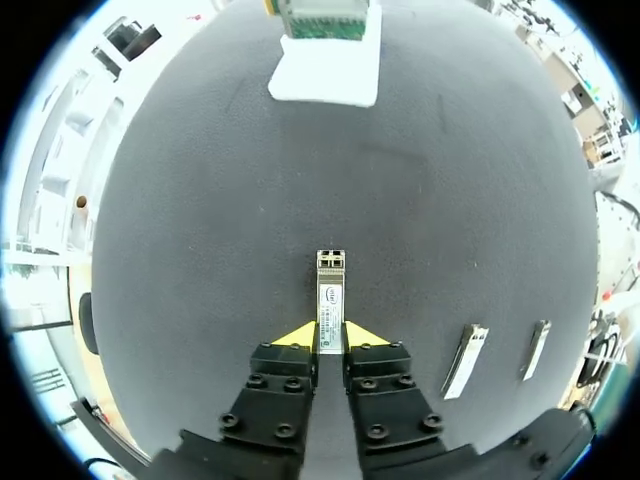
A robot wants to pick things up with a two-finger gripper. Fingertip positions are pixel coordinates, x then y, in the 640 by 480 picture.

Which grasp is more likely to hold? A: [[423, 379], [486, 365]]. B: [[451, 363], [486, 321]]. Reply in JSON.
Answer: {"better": "A", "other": "slips"}

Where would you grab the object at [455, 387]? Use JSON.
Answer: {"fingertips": [[442, 363], [479, 361]]}

